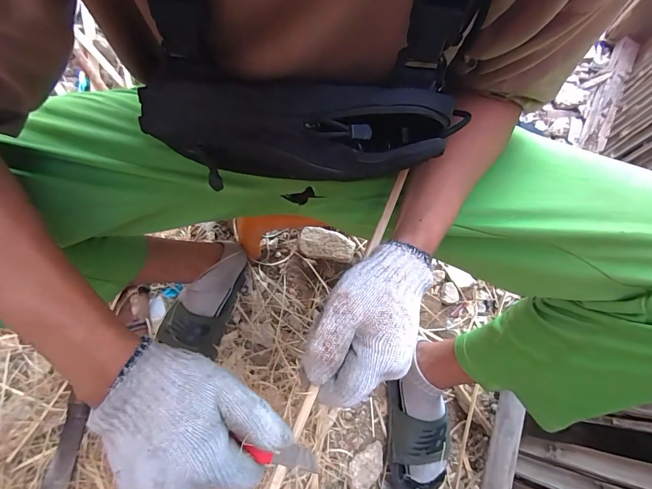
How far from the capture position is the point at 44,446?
1.927 feet

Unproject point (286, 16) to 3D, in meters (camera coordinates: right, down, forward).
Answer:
(-0.024, -0.141, 0.219)

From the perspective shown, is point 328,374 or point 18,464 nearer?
point 328,374

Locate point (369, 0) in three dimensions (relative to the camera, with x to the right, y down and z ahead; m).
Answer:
(0.026, -0.148, 0.215)

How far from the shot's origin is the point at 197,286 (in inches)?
24.41

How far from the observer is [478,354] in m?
0.513

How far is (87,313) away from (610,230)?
41.7 cm

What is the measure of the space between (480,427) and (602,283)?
0.512m

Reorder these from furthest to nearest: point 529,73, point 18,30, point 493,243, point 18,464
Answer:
point 18,464 > point 493,243 > point 529,73 > point 18,30

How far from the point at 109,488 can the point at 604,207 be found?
0.745m

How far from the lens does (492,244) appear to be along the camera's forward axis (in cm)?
38.1

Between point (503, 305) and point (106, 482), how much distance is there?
805 millimetres

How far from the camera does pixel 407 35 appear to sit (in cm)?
23.3

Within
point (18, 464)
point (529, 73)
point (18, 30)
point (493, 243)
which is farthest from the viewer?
point (18, 464)

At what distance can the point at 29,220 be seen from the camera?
25.7cm

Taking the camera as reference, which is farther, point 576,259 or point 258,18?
point 576,259

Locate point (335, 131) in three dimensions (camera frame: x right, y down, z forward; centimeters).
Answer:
(0.7, -8.3, 26.0)

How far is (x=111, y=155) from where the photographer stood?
0.391 metres

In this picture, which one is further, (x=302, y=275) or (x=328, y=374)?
(x=302, y=275)

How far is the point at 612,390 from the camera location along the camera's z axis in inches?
14.90

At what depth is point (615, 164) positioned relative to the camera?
0.331 metres

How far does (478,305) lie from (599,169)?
1.670ft

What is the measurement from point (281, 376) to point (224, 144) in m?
0.527
